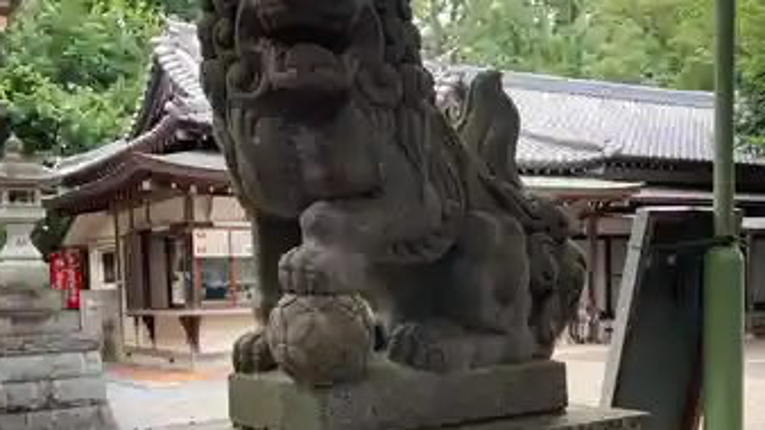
Would the carved stone ball at pixel x=322, y=338 go between two walls 10 cm apart?
a. No b. Yes
a.
Depth of the carved stone ball at pixel x=322, y=338 from the viewer?
a. 246 cm b. 175 cm
a.
What's the camera's distance to the stone komainu statue at pixel x=367, y=159?
a. 255 cm b. 529 cm
a.
